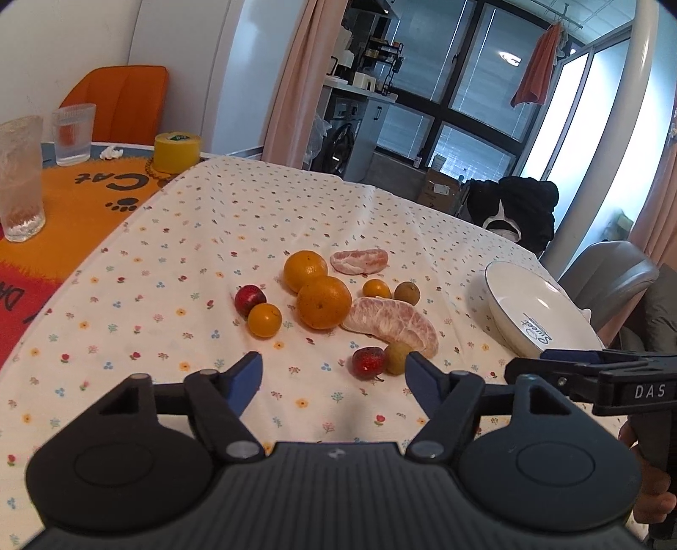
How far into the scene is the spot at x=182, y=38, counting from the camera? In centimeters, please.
~69.4 cm
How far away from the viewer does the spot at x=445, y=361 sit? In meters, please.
~0.265 m
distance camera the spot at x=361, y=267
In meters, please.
~0.328 m
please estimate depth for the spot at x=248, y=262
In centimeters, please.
~29.7 cm
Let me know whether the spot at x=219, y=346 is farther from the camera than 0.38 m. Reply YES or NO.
NO
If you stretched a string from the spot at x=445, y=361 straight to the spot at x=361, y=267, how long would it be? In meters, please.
~0.129 m
